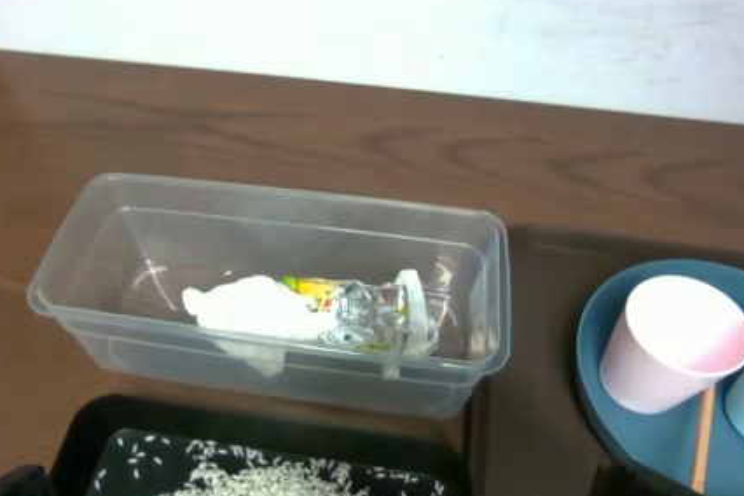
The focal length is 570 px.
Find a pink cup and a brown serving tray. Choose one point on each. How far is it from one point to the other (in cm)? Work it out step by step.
Pink cup: at (680, 343), depth ≈ 38.8 cm
Brown serving tray: at (537, 454), depth ≈ 40.1 cm
Difference in the image plane ≈ 12.4 cm
Depth difference = 40.1 − 38.8 = 1.3 cm
Total distance = √(difference in the image plane² + depth difference²) = √(12.4² + 1.3²) = 12.5 cm
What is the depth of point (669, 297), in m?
0.38
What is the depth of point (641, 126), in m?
0.61
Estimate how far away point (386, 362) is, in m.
0.35
